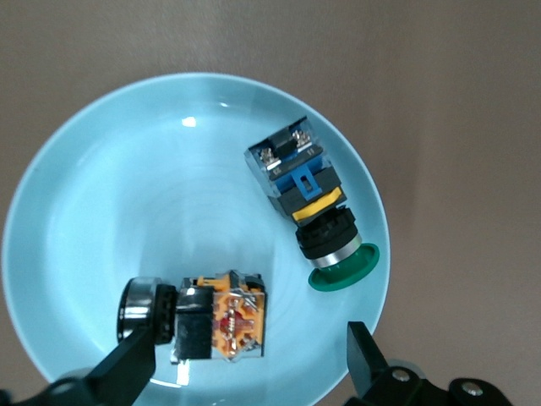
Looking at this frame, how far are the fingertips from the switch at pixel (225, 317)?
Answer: 1.8 centimeters
